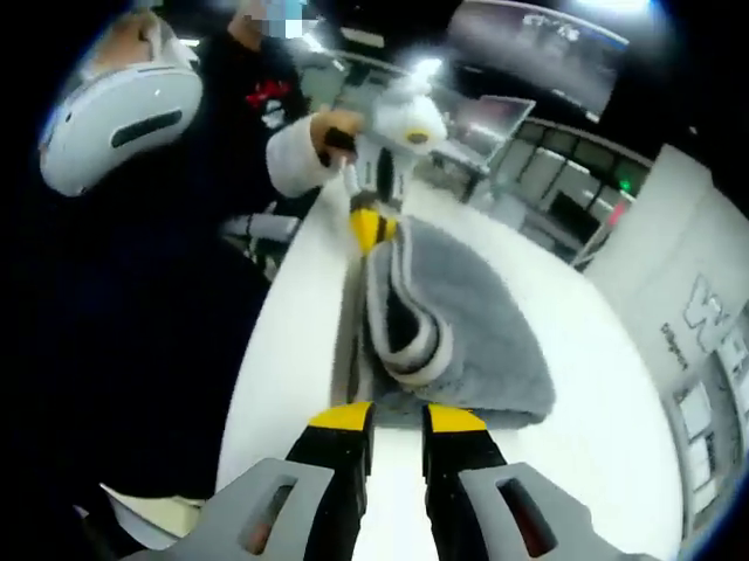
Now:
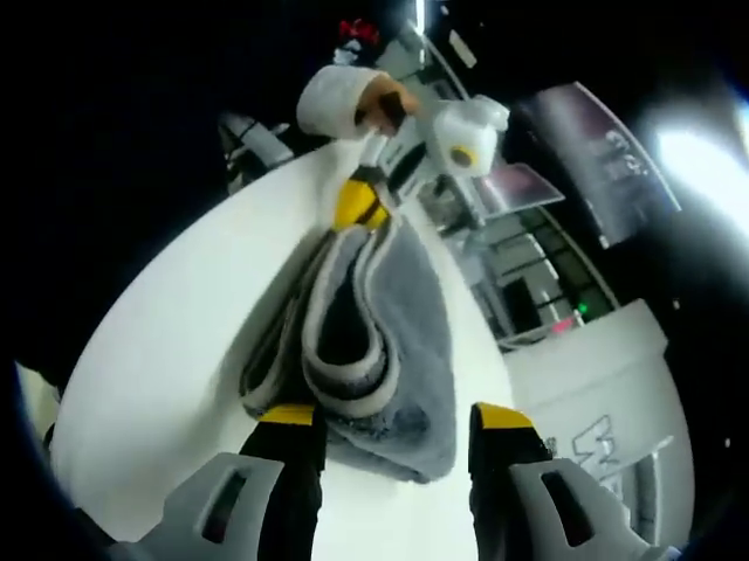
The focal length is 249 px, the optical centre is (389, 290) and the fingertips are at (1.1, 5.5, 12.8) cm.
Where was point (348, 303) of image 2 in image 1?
[398, 305]
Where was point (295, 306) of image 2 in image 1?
[364, 326]
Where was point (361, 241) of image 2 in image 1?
[387, 254]
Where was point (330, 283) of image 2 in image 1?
[379, 297]
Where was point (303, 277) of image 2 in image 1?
[359, 304]
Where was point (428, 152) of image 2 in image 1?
[393, 151]
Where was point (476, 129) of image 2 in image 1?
[408, 107]
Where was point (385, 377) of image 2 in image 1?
[440, 344]
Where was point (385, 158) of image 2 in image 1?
[363, 180]
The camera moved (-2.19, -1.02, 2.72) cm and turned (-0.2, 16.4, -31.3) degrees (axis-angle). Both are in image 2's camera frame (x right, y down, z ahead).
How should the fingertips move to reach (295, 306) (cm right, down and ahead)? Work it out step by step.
Match in image 1: (364, 326)
Lens distortion: too large to triangulate
Depth ≈ 13.8 cm
Right of the camera ≈ -5.5 cm
Down from the camera ≈ 1.0 cm
Offset = (right, down, depth) − fingertips = (-5.5, 1.0, 13.8) − (1.1, 5.5, 12.8) = (-6.6, -4.5, 1.0) cm
Between the fingers? no
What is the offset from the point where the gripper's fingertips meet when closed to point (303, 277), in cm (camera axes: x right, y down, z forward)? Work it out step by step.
Match in image 1: (359, 304)
Lens distortion: too large to triangulate
Depth ≈ 16.7 cm
Right of the camera ≈ -6.0 cm
Down from the camera ≈ -0.9 cm
Offset = (right, down, depth) − fingertips = (-6.0, -0.9, 16.7) − (1.1, 5.5, 12.8) = (-7.1, -6.4, 3.9) cm
Between the fingers? no
